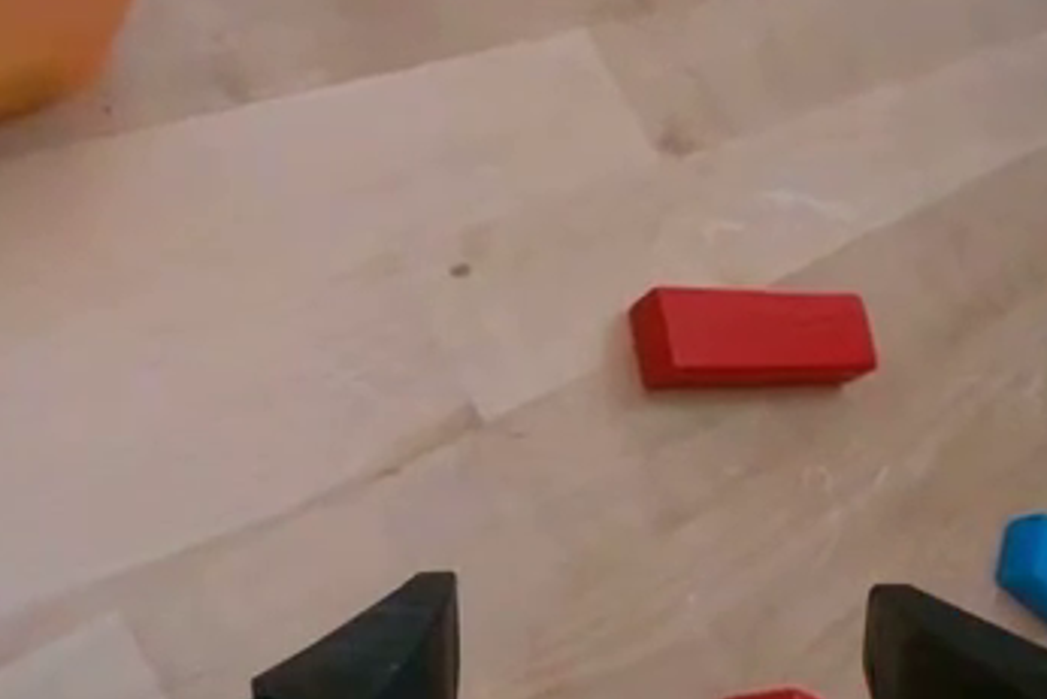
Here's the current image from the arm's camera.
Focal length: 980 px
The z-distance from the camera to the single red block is 27.3 cm.
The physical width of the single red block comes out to 2.7 cm.
